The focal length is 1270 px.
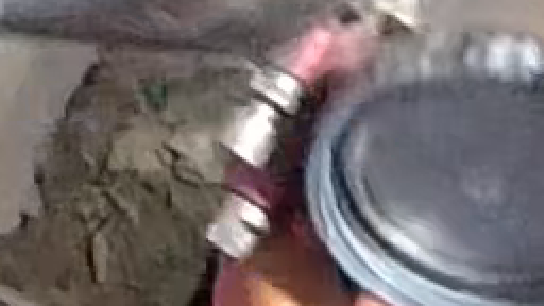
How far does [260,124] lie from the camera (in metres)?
0.367

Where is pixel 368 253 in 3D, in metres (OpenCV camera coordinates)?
(0.029, 0.031, 0.383)

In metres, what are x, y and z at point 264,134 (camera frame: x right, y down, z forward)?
(-0.002, -0.005, 0.368)

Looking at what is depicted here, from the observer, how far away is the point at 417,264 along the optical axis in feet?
1.271

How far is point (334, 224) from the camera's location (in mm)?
377

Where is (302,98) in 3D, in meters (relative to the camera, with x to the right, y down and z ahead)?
(0.009, -0.016, 0.371)

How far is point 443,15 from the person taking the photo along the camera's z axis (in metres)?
1.395

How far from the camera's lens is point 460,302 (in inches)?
15.16

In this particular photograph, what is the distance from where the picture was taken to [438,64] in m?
0.331

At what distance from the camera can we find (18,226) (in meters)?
1.655

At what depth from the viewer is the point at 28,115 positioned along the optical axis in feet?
5.371

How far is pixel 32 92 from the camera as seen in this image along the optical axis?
163.0 cm
